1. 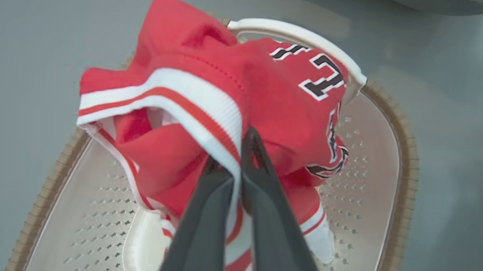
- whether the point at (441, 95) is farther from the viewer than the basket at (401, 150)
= Yep.
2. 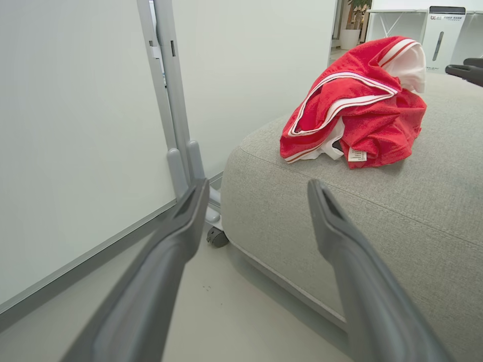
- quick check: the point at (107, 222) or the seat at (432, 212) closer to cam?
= seat at (432, 212)
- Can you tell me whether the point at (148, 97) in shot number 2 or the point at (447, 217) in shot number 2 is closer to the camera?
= point at (447, 217) in shot number 2
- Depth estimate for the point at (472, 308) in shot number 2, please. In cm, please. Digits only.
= 25.7
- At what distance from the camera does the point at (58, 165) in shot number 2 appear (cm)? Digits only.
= 48.8
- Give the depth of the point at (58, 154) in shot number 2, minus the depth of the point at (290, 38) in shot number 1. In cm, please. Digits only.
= 28.7
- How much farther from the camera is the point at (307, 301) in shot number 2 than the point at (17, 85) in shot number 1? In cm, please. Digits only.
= 9.6
